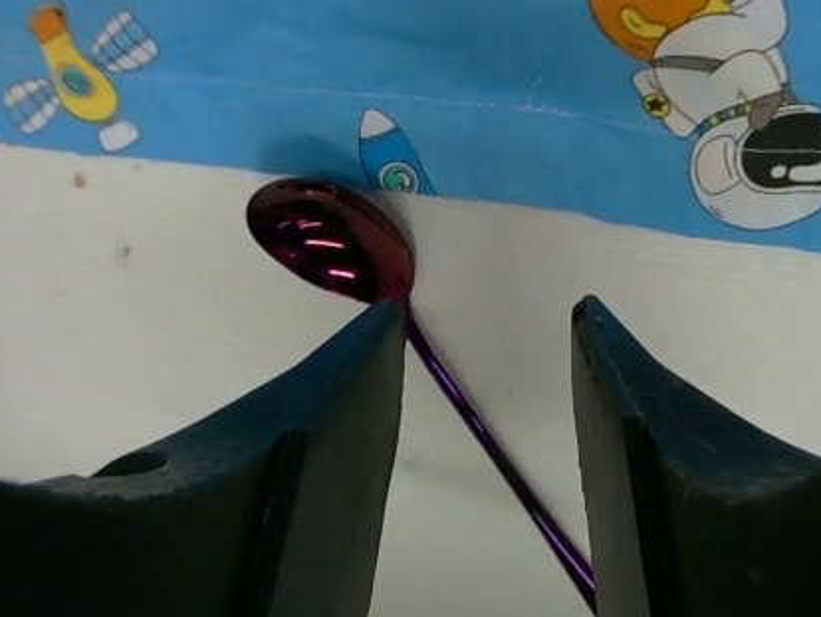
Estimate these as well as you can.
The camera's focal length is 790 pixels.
1. Sweeping the purple spoon at 318,227 away from the spoon handle at 570,554 means moving it which way in the image, right or left?
Left
2. If you ran np.flipud on the photo, which side would the spoon handle at 570,554 appear on, right or left?
Right
